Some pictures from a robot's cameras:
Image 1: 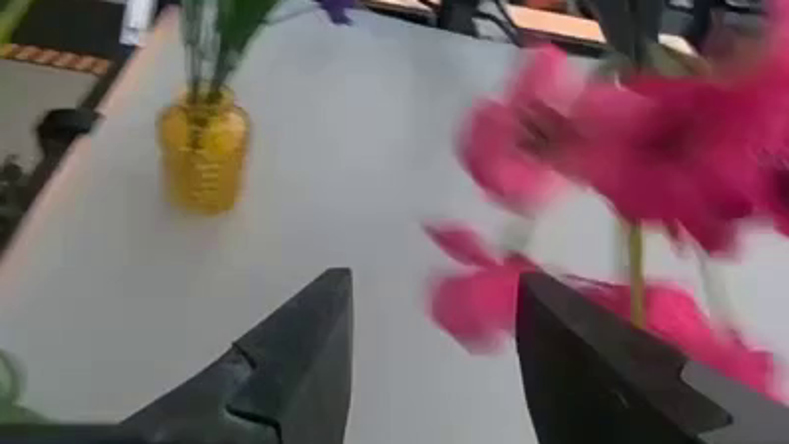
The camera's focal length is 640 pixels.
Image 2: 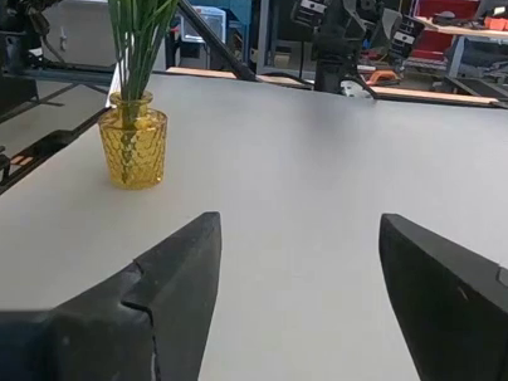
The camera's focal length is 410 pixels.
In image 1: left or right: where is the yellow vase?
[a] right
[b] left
b
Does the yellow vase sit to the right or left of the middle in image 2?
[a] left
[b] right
a
